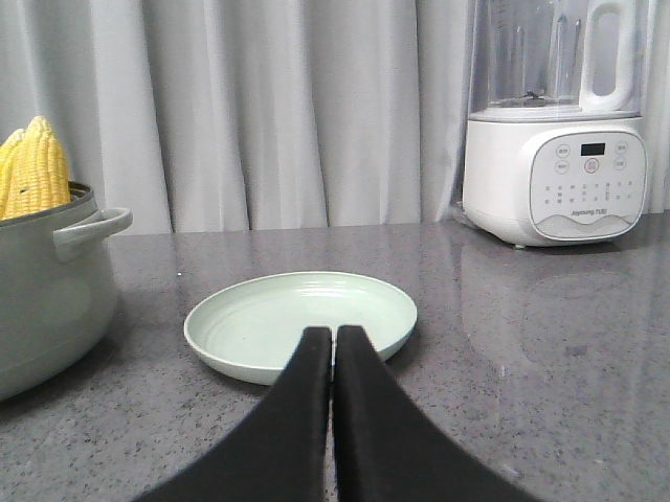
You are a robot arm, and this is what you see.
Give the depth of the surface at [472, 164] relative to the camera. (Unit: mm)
734 millimetres
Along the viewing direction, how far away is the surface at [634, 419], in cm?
33.6 centimetres
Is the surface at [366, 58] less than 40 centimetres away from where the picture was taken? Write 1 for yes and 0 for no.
0
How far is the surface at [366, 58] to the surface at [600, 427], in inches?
24.1 inches
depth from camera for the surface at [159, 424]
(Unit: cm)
34.9 centimetres
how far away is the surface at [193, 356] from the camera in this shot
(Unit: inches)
17.2 inches
